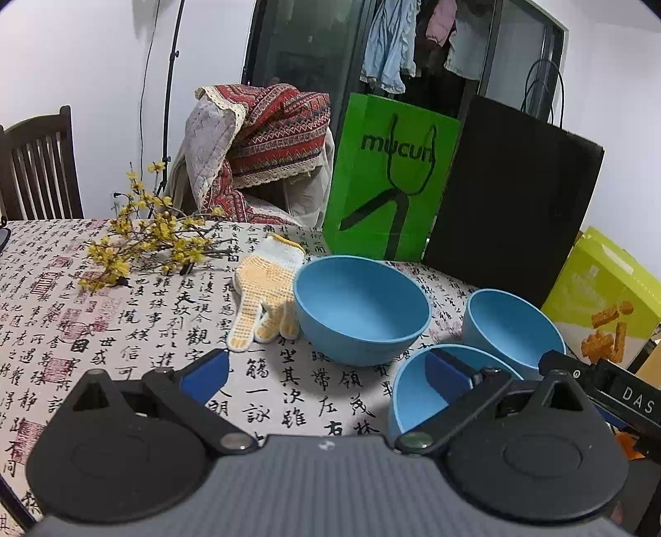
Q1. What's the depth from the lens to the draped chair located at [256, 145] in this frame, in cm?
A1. Approx. 91.4 centimetres.

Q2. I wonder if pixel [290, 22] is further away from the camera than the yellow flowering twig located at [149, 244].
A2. Yep.

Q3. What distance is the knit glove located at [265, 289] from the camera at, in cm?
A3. Approx. 39.0 centimetres.

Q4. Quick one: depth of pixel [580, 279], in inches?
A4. Approx. 15.9 inches.

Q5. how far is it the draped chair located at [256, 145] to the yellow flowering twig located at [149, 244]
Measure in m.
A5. Approx. 0.640 metres.

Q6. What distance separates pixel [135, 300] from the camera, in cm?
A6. Approx. 34.9 centimetres.

